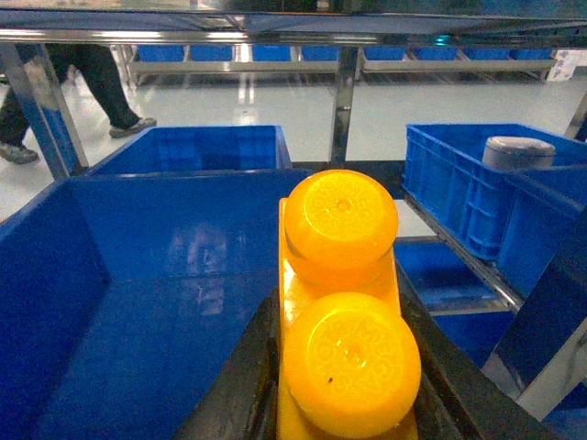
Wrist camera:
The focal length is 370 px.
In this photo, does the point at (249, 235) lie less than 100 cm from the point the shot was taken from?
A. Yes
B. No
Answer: A.
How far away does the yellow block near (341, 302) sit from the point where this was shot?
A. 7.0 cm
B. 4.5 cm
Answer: A.
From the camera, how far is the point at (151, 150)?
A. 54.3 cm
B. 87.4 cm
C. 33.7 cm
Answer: B.
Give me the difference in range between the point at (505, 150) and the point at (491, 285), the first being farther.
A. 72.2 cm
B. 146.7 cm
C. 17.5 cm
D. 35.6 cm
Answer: C.
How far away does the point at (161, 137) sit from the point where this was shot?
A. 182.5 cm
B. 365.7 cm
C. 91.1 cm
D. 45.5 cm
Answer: C.
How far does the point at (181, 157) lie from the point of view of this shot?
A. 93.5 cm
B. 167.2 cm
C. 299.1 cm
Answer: A.
